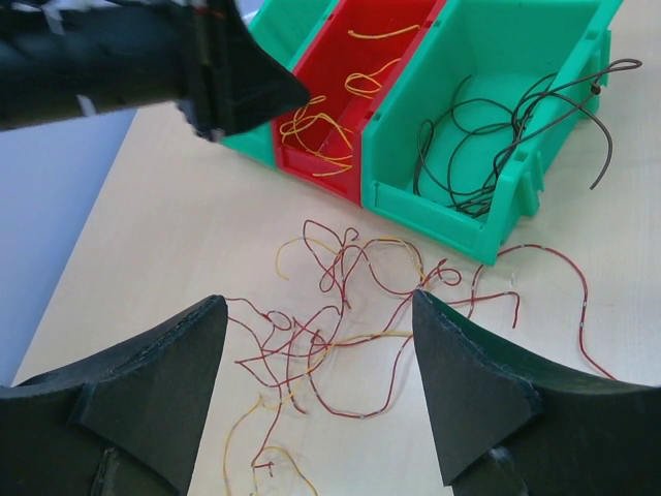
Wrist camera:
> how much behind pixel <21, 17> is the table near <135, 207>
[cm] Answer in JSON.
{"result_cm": 39.3}
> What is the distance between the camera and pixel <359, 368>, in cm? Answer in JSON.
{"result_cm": 32.4}
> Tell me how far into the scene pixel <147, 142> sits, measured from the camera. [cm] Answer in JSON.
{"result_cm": 64.9}
